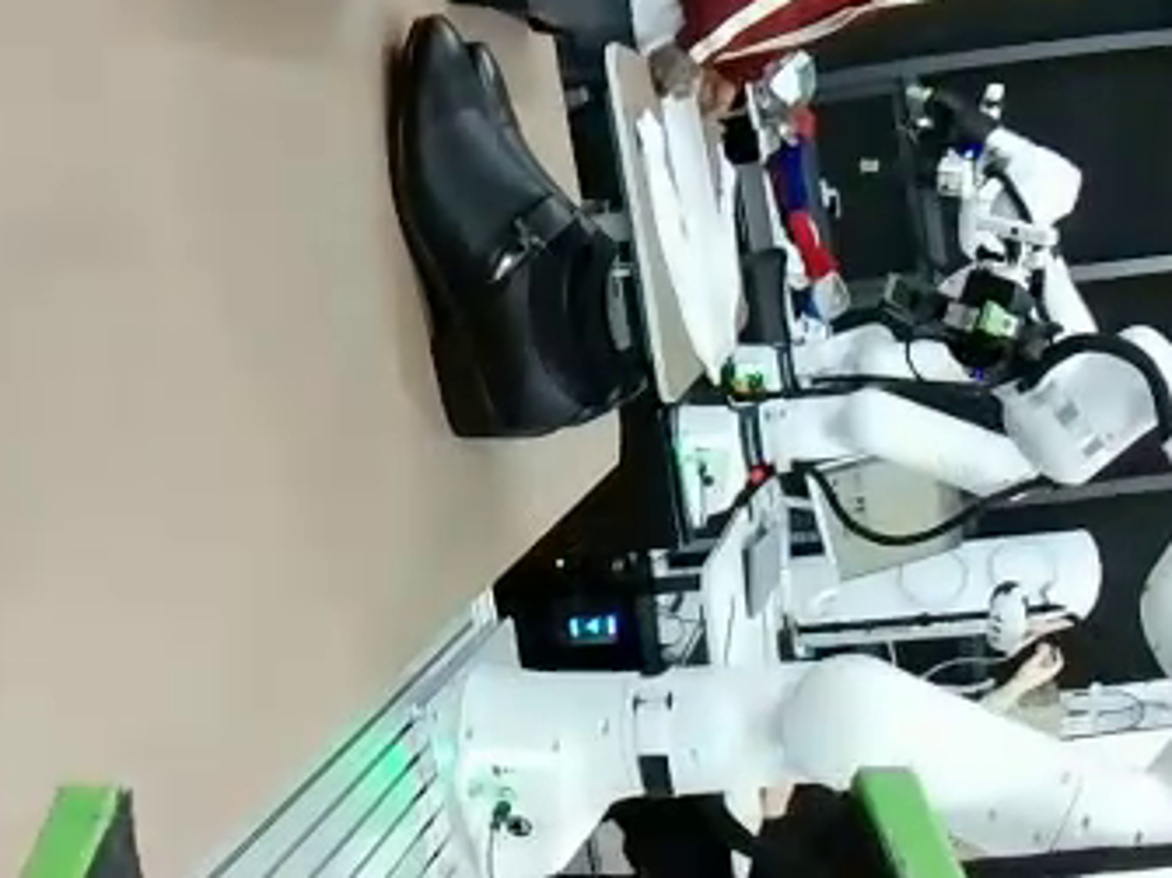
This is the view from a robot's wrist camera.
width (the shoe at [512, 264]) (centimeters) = 10.7
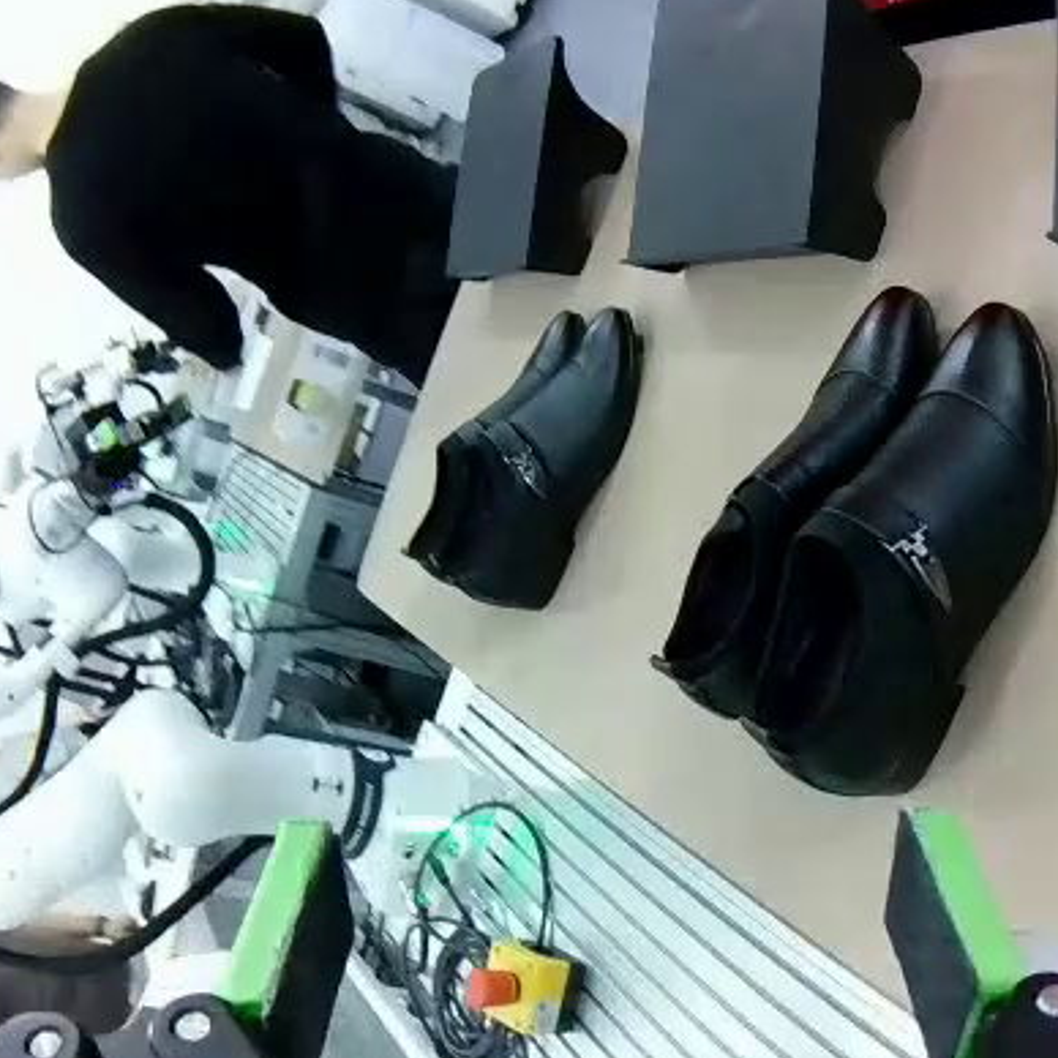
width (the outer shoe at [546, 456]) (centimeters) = 10.5
